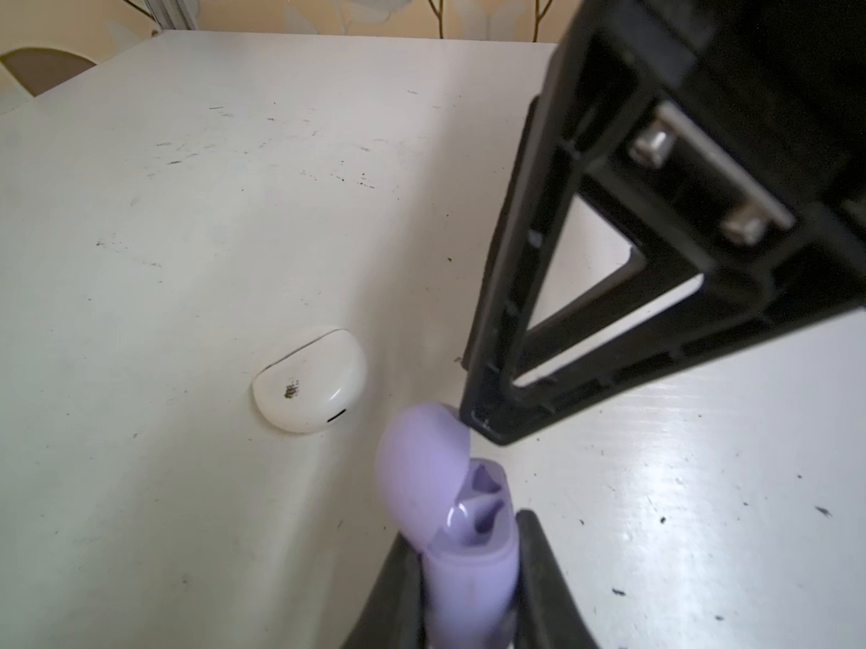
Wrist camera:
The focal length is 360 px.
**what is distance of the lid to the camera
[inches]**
About 3.3 in.

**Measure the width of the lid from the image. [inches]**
About 0.8 in.

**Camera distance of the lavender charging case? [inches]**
About 3.0 in.

